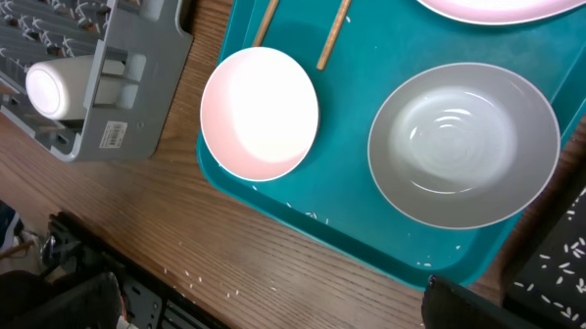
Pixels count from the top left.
Which horizontal and vertical shift centers the end effector on the pink bowl seen at column 260, row 102? Tell me briefly. About 11 mm left and 6 mm up.
What left-right shift would put the TCP in line with the teal tray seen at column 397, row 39? Tell me briefly. For the teal tray: 108 mm right.
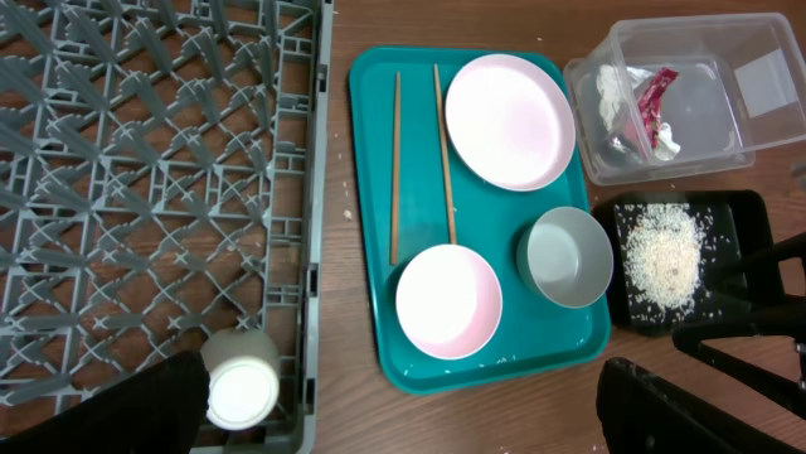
What left-right shift would put the TCP in line with the pink bowl seen at column 448, row 288? Reply in plain English. For the pink bowl seen at column 448, row 288: 50 mm right.
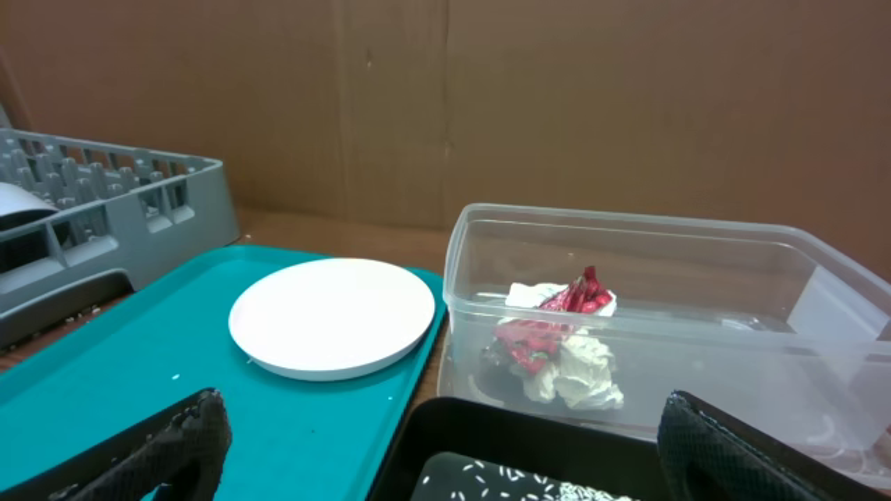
What left-right shift would put the TCP in line with the plate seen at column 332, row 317? Tell me briefly. For the plate: 106 mm left.
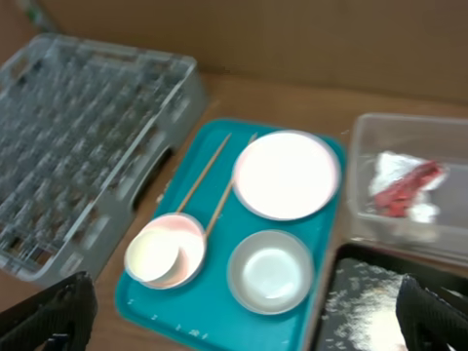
What left-right shift would put the TCP in line with the teal tray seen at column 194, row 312? Tell me briefly. For the teal tray: 79 mm left.
